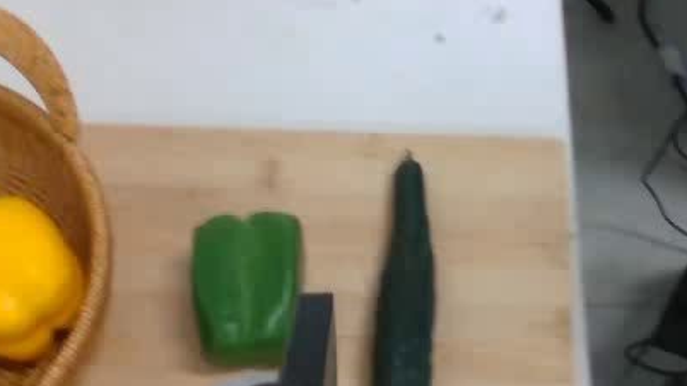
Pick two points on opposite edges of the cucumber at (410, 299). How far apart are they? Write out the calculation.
Real size ~ 3.3 cm
Edges: (377, 299), (435, 300)
Apparent size = sqrt((435 - 377)**2 + (300 - 299)**2) = 58 px
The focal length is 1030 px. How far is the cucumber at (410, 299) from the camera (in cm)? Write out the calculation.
Distance from the camera = focal length * real size / apparent size = 1030 * 3.3 / 58 = 58.6 cm
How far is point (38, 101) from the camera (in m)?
0.68
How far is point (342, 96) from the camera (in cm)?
68.7
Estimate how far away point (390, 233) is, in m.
0.63
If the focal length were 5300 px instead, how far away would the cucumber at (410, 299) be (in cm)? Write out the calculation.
Distance from the camera = focal length * real size / apparent size = 5300 * 3.3 / 58 = 301.6 cm
